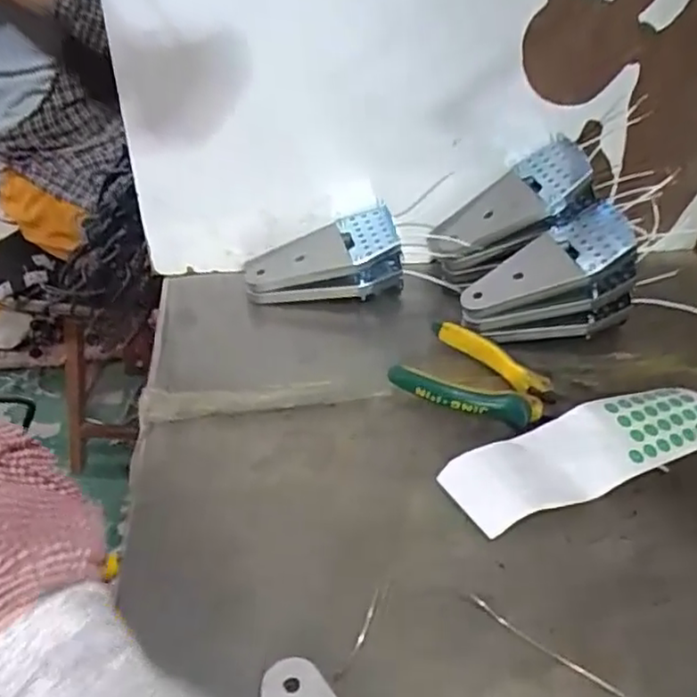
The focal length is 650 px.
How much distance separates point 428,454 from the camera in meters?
0.44

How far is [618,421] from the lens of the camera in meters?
0.45

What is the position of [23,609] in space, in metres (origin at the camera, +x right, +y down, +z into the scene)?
(-0.134, 0.107, 0.269)

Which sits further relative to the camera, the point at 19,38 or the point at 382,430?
the point at 19,38

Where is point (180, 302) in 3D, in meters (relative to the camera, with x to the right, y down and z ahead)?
(-0.153, -0.042, 0.596)

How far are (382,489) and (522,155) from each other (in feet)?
1.10

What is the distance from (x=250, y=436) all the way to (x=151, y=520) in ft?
0.28

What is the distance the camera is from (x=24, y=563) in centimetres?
27.9

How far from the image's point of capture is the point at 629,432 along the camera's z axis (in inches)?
17.54

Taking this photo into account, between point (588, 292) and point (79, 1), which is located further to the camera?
point (79, 1)

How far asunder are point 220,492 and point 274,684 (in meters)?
0.13

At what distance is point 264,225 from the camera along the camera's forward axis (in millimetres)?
580

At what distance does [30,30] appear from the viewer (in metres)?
1.01

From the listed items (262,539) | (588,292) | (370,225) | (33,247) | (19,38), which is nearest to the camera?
(262,539)

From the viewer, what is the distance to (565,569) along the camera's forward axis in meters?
0.38

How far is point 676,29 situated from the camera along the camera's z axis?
524 millimetres

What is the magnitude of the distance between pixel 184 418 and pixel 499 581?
9.43 inches

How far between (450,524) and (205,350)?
27.8 centimetres

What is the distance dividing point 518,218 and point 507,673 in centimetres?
35.7

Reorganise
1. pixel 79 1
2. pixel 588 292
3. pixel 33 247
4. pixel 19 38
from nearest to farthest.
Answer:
pixel 588 292, pixel 79 1, pixel 19 38, pixel 33 247

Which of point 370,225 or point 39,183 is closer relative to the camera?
point 370,225

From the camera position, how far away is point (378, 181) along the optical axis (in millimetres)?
559

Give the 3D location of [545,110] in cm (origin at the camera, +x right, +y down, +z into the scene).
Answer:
(16.8, -20.3, 55.9)
